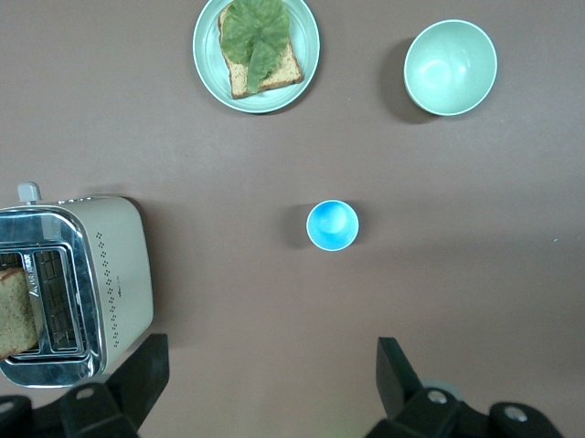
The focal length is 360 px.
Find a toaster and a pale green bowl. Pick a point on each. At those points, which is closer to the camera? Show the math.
Toaster: at (79, 248), depth ≈ 45.1 cm
Pale green bowl: at (452, 59), depth ≈ 55.3 cm
Depths: 45.1 < 55.3
Closer: toaster
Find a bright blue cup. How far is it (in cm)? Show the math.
Pixel: (332, 221)
Edges: (306, 225), (358, 225)
Size in pixels = 358 - 306 = 52 px
Real size ≈ 8.2 cm
Depth = focal length * real size / size in pixels = 360 * 8.2 / 52 = 56.8 cm
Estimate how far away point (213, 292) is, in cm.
63.8
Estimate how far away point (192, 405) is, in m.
0.675
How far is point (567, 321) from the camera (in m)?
0.626
